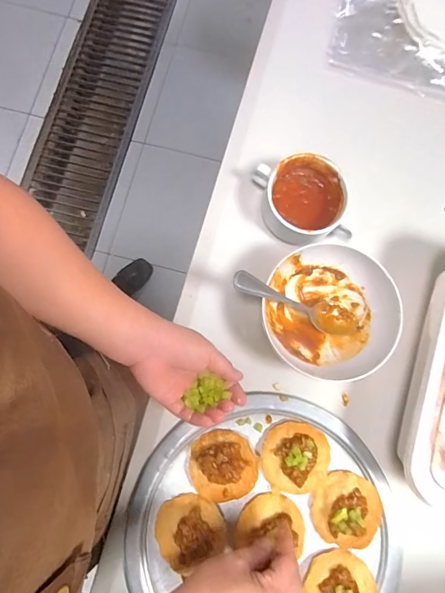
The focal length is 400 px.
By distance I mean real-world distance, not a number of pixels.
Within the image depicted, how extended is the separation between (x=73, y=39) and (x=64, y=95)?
25.9cm

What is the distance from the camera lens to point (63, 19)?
5.093 feet

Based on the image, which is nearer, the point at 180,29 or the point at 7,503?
the point at 7,503

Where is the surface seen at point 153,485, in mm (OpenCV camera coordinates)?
(-81, 222, 469)

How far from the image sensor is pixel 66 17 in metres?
1.56

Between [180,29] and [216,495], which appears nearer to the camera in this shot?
[216,495]

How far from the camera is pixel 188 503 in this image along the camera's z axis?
467mm

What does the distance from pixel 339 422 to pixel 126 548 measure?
0.29 metres

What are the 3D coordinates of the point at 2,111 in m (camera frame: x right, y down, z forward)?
(-0.802, -0.674, 1.457)

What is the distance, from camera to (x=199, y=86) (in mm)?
1530

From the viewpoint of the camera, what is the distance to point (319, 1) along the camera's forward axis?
24.09 inches

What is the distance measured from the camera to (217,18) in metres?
1.57

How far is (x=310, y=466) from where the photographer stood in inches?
18.53

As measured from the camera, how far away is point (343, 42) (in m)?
0.60

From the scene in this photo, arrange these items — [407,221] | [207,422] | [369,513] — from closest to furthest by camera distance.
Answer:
[207,422] < [369,513] < [407,221]

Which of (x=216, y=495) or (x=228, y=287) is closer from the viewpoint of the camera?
(x=216, y=495)

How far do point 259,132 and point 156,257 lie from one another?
0.81 meters

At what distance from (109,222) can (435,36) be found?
3.450ft

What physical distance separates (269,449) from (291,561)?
0.12m

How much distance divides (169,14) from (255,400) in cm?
167.2

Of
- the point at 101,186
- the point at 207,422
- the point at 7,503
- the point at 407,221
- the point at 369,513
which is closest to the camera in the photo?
the point at 7,503

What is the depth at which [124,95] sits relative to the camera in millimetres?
1504

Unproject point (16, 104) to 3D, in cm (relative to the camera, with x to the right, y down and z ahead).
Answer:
(-75.6, -70.5, 146.5)
